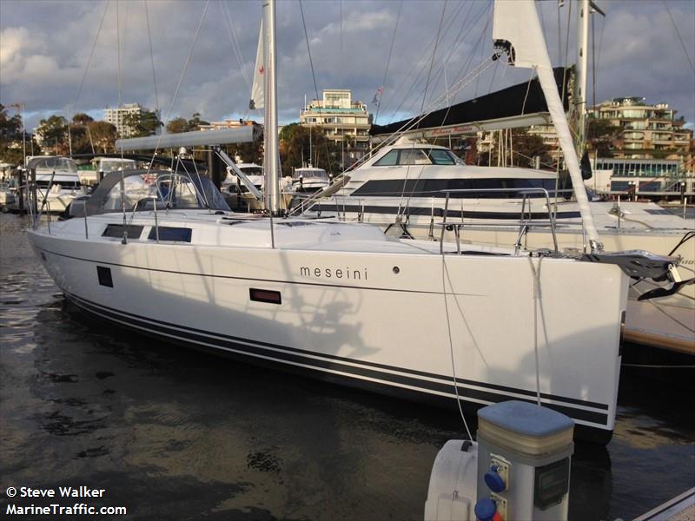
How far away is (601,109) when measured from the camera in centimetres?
7825

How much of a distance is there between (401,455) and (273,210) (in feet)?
12.7

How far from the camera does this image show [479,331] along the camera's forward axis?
4574 millimetres

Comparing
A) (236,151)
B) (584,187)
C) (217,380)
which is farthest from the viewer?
(236,151)

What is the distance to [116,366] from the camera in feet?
21.0

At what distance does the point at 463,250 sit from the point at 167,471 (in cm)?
320

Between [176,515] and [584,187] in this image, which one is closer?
[176,515]

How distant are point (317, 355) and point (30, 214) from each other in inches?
263

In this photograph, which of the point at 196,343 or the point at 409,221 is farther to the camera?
the point at 409,221

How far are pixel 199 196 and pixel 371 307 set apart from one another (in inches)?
178

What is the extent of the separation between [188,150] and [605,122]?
6217 centimetres

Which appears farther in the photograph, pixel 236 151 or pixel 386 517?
pixel 236 151

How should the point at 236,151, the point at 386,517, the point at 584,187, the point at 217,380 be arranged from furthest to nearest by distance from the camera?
the point at 236,151 > the point at 217,380 > the point at 584,187 > the point at 386,517

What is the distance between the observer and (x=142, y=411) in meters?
5.24

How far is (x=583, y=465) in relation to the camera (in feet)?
14.2

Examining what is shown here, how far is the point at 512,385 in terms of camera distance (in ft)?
14.8

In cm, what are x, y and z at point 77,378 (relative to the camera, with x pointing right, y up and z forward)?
(-293, -128, 606)

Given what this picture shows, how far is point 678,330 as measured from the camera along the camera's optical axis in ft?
20.1

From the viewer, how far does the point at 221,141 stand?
25.5 ft

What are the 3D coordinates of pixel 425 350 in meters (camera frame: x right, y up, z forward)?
(0.68, -0.78, 4.84)

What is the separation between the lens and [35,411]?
17.1 ft

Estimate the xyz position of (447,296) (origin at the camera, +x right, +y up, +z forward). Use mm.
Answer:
(833, -299, 4625)

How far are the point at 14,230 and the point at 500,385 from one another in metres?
21.8
